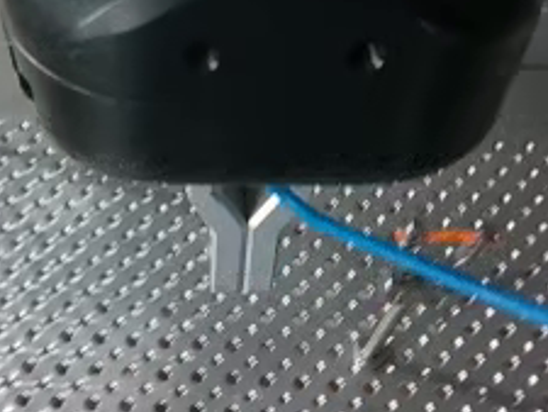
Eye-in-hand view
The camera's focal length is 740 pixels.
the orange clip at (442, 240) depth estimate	468 mm
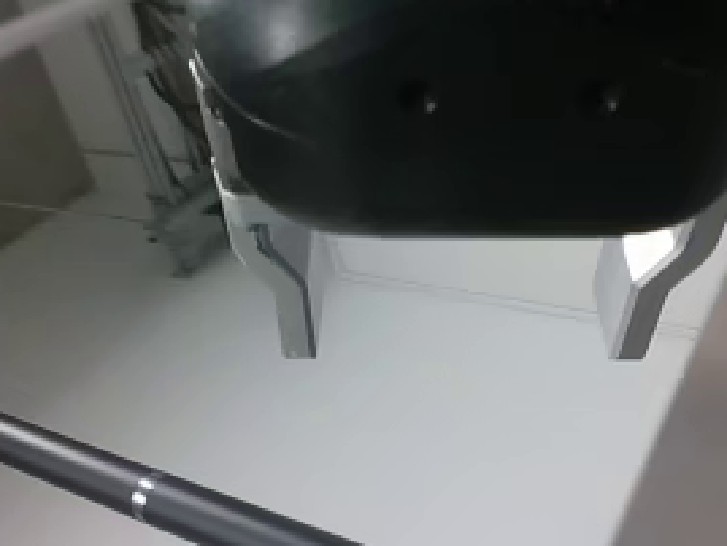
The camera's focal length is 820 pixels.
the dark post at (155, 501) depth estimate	470 mm
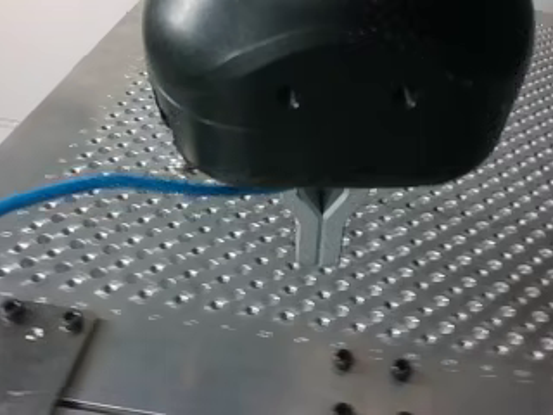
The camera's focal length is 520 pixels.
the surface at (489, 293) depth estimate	323 mm
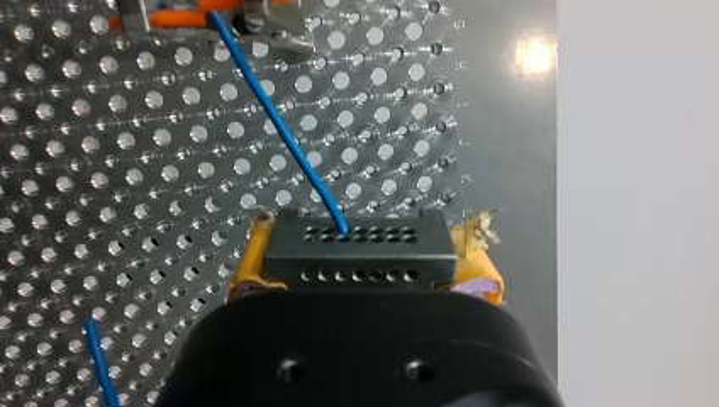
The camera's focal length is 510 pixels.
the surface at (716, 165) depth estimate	293 mm
